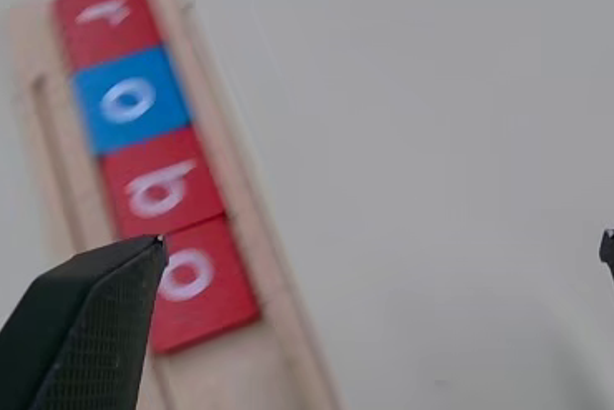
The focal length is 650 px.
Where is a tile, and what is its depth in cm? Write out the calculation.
Location: (131, 102)
Edge pixels: (83, 115), (178, 86)
Apparent size = √((178 − 83)² + (115 − 86)²) = 99 px
True size ≈ 3.3 cm
Distance from the camera = focal length × true size / apparent size = 650 × 3.3 / 99 = 21.7 cm
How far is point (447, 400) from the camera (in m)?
0.191
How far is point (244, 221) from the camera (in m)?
0.210
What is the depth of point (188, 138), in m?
0.214
